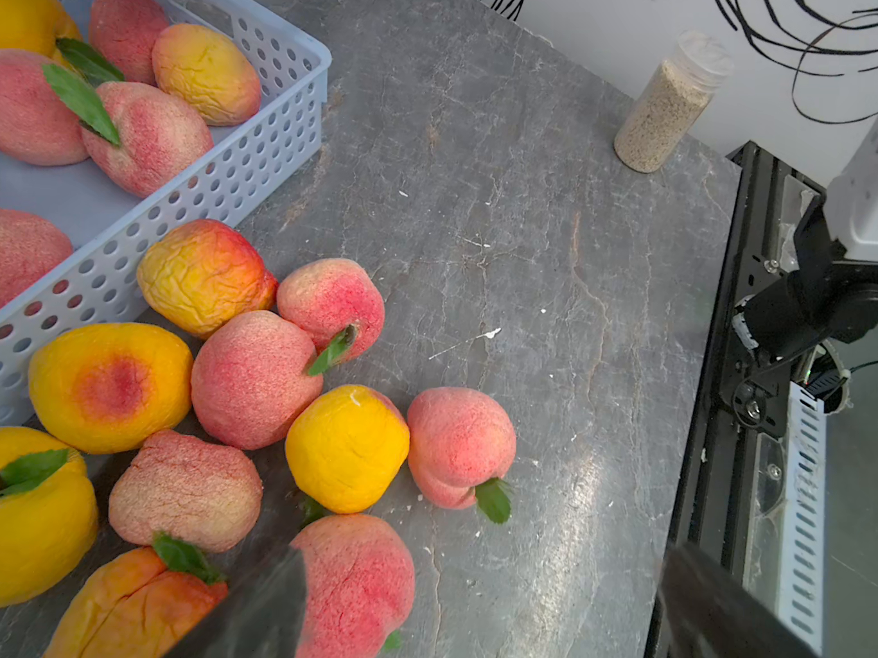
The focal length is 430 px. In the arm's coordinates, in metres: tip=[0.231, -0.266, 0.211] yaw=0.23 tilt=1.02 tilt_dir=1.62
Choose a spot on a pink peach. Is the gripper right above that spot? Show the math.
Pink peach: pixel (354, 596)
Where the gripper would land: (405, 575)
Gap right in the image ≈ -0.023 m
Gap up in the image ≈ -0.008 m
Image right, in the arm's axes = (cos(yaw), sin(yaw)) = (cos(0.23), sin(0.23)) = (0.974, 0.228)
Image up, in the arm's axes = (-sin(yaw), cos(yaw)) = (-0.228, 0.974)
Move = gap right × image right + gap up × image up = -0.023 × (0.974, 0.228) + (-0.008) × (-0.228, 0.974) = (-0.021, -0.013) m
Goal = tip + move = (0.231, -0.266) + (-0.021, -0.013) = (0.210, -0.279) m
Distance to move = √((-0.021)² + (-0.013)²) = 0.025 m
Lined up (within 0.02 m)? 0.025 ≥ 0.02, so no
